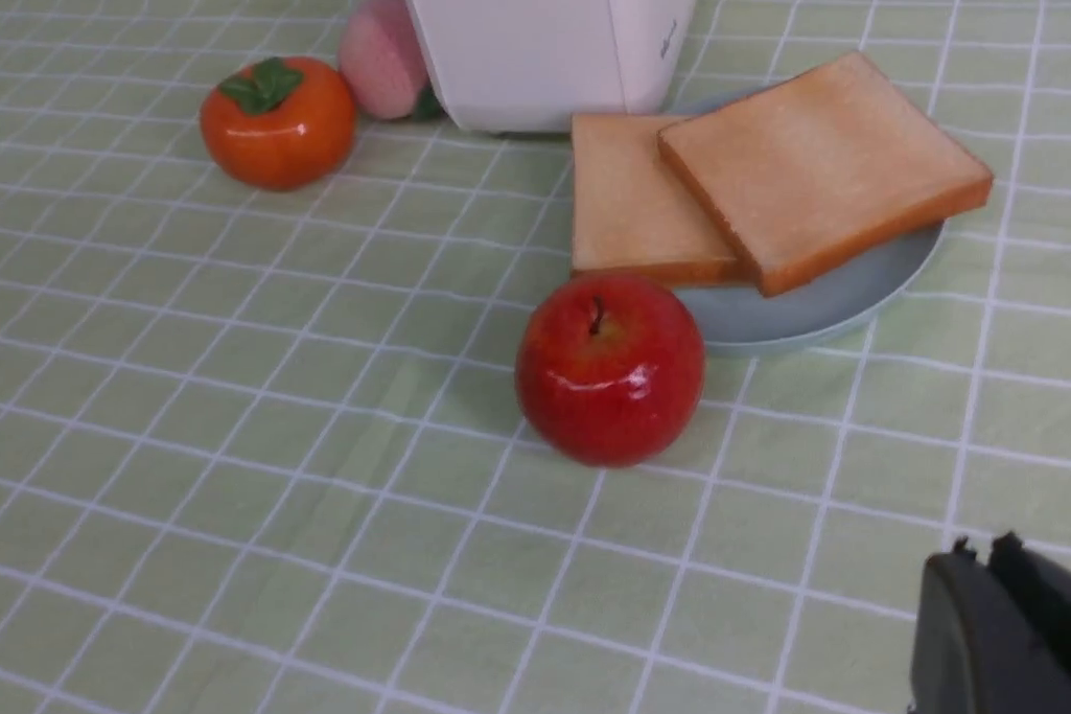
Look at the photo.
Does the toast @ (x=820, y=168) measure less than 0.3 m from side to side? Yes or no? Yes
How far is the plate from where the picture was taken? About 0.454 m from the camera.
Camera-to-toast @ (x=820, y=168) range? The camera is 0.455 m from the toast @ (x=820, y=168).
